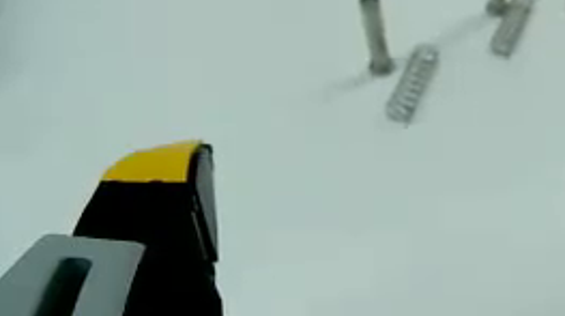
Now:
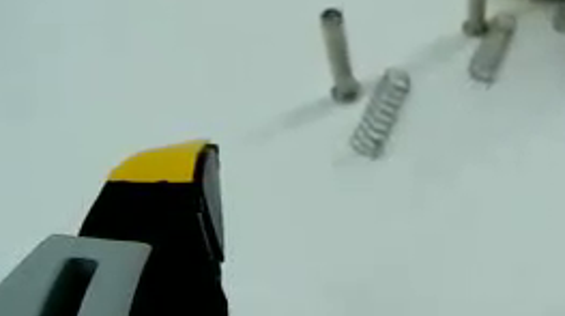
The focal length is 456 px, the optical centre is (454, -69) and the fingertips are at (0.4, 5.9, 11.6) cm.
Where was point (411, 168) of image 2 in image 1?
[440, 138]
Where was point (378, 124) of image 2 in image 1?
[409, 94]
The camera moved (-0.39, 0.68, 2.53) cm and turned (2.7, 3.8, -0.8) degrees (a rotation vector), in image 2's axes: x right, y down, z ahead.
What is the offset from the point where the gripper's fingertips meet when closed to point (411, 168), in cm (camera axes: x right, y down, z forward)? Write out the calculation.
In image 1: (440, 138)
Lens distortion: too large to triangulate
Estimated depth ≈ 20.2 cm
Right of the camera ≈ -2.1 cm
Down from the camera ≈ 11.7 cm
Offset = (right, down, depth) - fingertips = (-2.1, 11.7, 20.2) - (0.4, 5.9, 11.6) = (-2.5, 5.8, 8.6) cm
Is that point where the fingertips would close? no
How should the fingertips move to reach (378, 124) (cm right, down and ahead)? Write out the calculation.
In image 1: (409, 94)
Lens distortion: too large to triangulate
Estimated depth ≈ 22.2 cm
Right of the camera ≈ -4.0 cm
Down from the camera ≈ 10.1 cm
Offset = (right, down, depth) - fingertips = (-4.0, 10.1, 22.2) - (0.4, 5.9, 11.6) = (-4.4, 4.2, 10.6) cm
Is that point where the fingertips would close? no
